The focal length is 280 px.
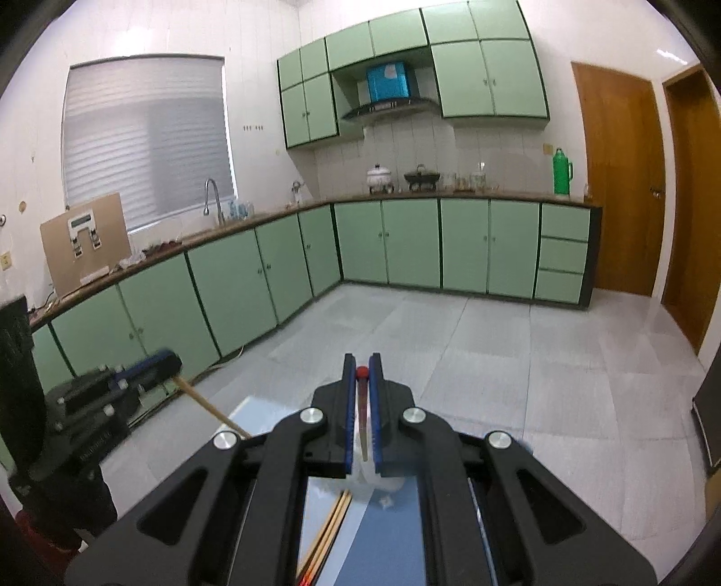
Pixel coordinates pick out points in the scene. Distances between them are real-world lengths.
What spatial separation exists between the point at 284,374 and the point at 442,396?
0.852m

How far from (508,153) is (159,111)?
276.7 centimetres

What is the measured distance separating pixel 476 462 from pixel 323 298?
2.309 meters

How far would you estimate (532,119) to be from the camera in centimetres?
134.0

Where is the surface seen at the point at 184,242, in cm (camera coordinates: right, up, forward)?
(-101.7, 29.7, 133.1)

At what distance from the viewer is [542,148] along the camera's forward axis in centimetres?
166.9

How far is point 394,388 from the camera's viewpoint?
9.5 centimetres

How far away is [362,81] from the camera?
2124mm

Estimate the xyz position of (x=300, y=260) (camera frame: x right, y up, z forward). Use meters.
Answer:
(-0.459, 0.259, 2.052)

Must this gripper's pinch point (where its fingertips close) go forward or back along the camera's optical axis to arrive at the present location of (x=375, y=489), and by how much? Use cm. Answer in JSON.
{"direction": "forward", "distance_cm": 23.0}

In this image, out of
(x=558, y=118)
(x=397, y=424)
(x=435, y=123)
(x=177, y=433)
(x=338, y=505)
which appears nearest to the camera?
(x=397, y=424)

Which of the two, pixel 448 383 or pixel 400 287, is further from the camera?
pixel 400 287

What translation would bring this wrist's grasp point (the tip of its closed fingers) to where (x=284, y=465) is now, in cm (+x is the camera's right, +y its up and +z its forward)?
(-2.0, -0.5, -7.4)

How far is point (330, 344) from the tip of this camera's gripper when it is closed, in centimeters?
158.9

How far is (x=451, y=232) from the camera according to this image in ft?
6.221

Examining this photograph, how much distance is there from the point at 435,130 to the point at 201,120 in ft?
6.513

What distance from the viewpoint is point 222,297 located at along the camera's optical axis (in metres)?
1.501

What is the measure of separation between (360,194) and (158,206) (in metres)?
1.815

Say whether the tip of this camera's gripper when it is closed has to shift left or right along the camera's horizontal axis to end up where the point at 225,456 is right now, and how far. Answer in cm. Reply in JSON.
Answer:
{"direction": "left", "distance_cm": 3.6}

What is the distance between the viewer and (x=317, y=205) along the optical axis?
2154 millimetres

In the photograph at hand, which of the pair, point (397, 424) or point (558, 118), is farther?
point (558, 118)

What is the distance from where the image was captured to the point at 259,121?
207.3 cm

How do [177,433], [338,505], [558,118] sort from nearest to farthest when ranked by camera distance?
1. [338,505]
2. [177,433]
3. [558,118]

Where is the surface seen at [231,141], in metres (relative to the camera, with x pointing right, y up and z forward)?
(-1.099, 1.291, 1.889)

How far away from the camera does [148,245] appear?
4.793 feet

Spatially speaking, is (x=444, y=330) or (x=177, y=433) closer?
(x=177, y=433)

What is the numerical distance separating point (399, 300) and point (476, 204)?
0.927 metres
